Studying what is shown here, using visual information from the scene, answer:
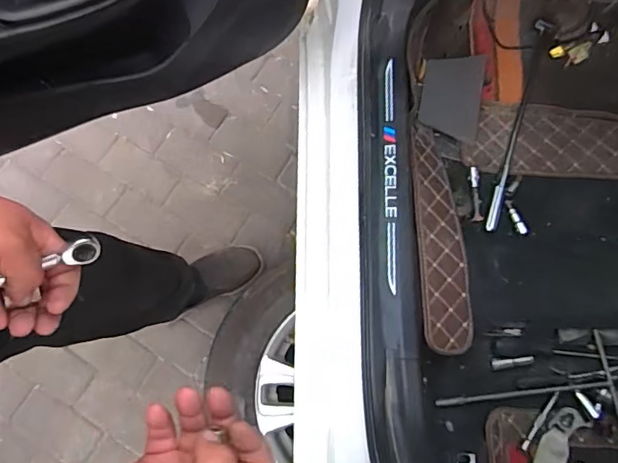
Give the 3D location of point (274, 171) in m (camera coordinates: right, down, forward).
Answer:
(-0.088, -0.150, 1.275)

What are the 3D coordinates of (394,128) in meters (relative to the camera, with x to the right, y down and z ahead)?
(0.145, -0.177, 0.894)

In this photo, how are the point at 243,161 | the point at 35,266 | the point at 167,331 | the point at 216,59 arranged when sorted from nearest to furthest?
the point at 35,266
the point at 216,59
the point at 167,331
the point at 243,161

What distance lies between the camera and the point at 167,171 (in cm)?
127.0

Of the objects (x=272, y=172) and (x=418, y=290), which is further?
(x=272, y=172)

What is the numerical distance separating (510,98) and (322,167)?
39.6 centimetres

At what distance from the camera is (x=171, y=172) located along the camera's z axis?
1271 mm

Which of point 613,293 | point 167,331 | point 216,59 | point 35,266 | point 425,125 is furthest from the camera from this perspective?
point 167,331

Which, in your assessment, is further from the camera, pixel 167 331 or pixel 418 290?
pixel 167 331

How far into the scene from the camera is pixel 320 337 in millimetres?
977

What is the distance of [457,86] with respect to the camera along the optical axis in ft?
3.41

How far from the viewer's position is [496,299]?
2.956 feet

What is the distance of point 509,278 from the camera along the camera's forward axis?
906mm

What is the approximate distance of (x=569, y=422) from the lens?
89.7 cm

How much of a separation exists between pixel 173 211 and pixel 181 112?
0.849 ft

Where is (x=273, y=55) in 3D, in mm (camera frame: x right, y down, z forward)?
(-95, -461, 1344)

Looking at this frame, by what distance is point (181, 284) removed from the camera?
38.11 inches

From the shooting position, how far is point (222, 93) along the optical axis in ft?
4.30

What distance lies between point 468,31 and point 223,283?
733mm

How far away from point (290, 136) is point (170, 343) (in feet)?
1.92

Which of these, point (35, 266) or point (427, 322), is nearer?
point (35, 266)

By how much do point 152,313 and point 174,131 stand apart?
1.764ft

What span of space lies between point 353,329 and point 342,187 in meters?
0.27
